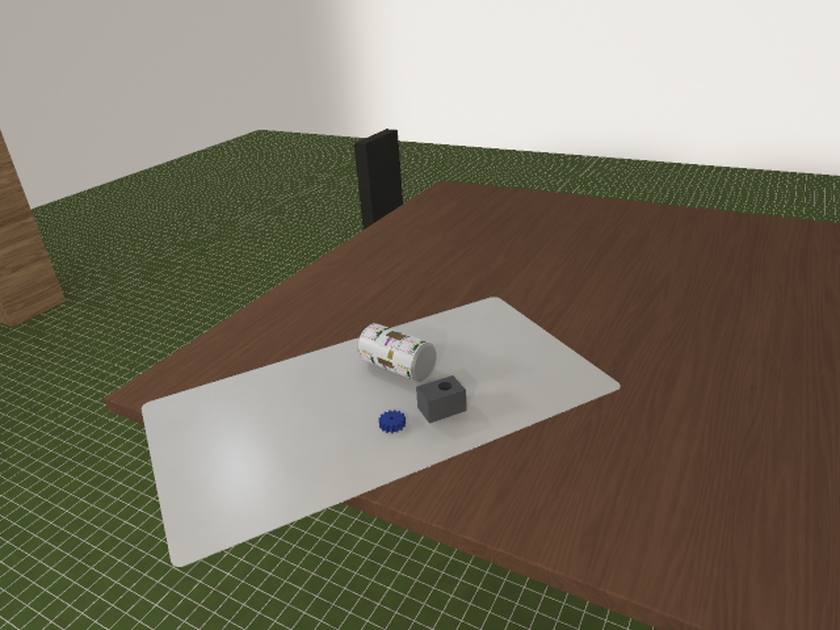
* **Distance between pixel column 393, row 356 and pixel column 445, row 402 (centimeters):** 13 centimetres
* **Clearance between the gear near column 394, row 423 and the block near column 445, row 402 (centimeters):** 3 centimetres
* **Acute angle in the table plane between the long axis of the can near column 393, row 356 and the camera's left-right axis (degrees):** 38 degrees
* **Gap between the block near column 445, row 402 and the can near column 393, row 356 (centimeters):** 5 centimetres
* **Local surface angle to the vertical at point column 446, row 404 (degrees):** 0 degrees
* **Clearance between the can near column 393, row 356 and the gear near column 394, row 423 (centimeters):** 7 centimetres
